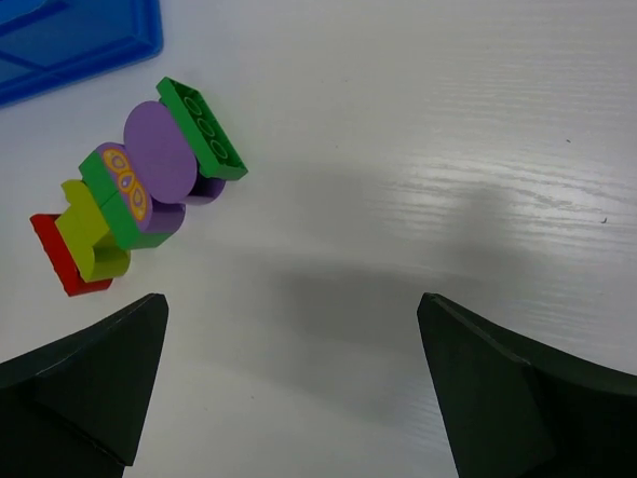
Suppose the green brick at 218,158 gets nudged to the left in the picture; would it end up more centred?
no
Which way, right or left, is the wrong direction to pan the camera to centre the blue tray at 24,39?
right
